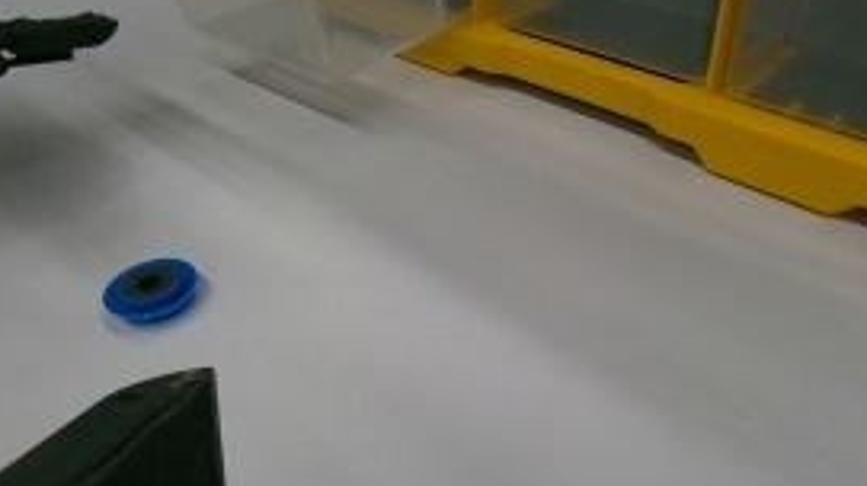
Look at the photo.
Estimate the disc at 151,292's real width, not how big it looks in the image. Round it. 3 centimeters
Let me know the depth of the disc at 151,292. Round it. 22 centimeters
